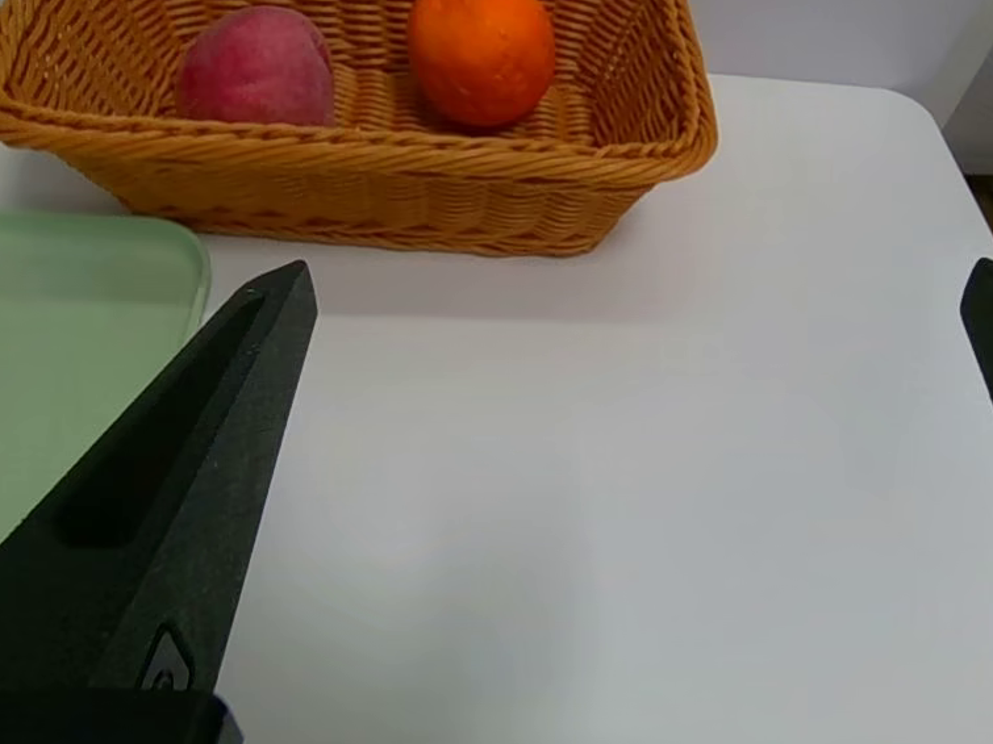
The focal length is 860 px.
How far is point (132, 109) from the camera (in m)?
0.414
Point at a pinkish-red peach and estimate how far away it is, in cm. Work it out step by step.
Position in the image: (254, 78)
Edges: (183, 61), (328, 67)
Apparent size = √((328 − 183)² + (67 − 61)²) = 145 px
Real size ≈ 5.9 cm
Depth = focal length × real size ÷ apparent size = 860 × 5.9 ÷ 145 = 35.0 cm
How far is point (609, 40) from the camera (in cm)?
46.6
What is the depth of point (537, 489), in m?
0.336
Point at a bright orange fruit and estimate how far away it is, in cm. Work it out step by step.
Position in the image: (482, 34)
Edges: (409, 45), (554, 45)
Apparent size = 554 − 409 = 145 px
Real size ≈ 6.9 cm
Depth = focal length × real size ÷ apparent size = 860 × 6.9 ÷ 145 = 40.9 cm
